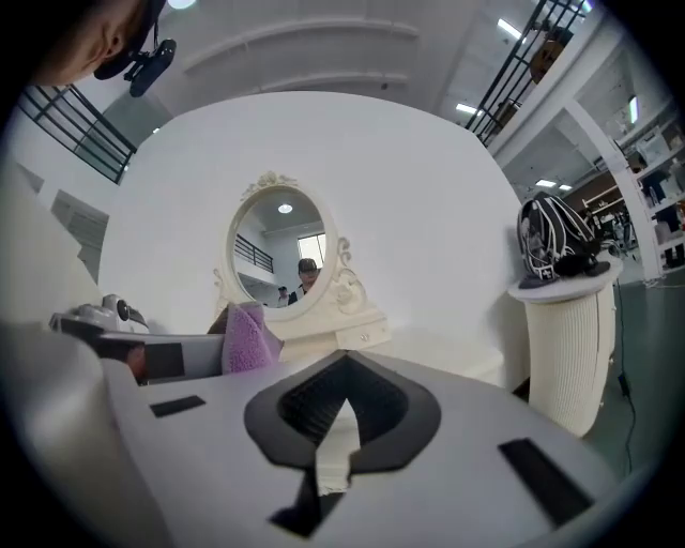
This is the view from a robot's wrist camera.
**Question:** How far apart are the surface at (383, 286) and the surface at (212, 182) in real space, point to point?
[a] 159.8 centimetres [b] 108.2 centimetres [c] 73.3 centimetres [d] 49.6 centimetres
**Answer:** [b]

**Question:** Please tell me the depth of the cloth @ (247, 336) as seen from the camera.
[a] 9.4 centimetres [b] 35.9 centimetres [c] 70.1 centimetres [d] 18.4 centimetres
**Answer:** [a]

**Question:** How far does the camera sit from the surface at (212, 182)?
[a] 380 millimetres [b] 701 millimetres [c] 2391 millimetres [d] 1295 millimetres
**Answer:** [b]

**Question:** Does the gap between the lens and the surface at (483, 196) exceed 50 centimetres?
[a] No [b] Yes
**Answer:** [b]

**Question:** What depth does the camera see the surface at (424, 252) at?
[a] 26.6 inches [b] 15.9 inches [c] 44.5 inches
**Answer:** [a]

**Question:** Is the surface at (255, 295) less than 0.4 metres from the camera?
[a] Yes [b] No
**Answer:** [b]

